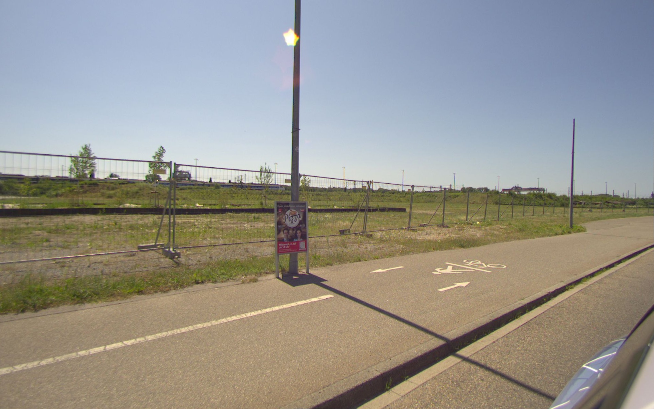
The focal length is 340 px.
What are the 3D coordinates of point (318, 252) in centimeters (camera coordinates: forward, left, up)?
(823, 10, -121)

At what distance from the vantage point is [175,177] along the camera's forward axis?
7379mm

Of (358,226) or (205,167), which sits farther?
(358,226)

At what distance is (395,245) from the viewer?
9935mm

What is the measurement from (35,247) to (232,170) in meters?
5.99

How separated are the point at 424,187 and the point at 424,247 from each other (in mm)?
6547

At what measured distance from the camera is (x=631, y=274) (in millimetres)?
7048

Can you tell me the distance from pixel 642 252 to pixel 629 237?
4995 millimetres

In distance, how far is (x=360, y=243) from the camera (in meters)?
10.5

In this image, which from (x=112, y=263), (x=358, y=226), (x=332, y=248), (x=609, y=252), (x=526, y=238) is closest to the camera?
(x=112, y=263)

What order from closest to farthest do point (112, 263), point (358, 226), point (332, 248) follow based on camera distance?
1. point (112, 263)
2. point (332, 248)
3. point (358, 226)

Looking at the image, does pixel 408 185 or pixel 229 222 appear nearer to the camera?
pixel 408 185

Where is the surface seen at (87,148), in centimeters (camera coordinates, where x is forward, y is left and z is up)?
(3350, 2327, 497)

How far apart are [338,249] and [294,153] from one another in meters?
3.70

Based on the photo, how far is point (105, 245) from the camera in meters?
9.78

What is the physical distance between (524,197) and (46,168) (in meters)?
32.7

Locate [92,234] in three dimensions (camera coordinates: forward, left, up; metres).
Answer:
(13.24, 9.00, -1.26)

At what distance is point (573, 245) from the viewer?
11.2 m

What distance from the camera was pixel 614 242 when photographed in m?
12.4

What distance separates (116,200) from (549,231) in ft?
99.8

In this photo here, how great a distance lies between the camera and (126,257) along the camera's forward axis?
7203mm

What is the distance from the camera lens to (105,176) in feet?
21.6
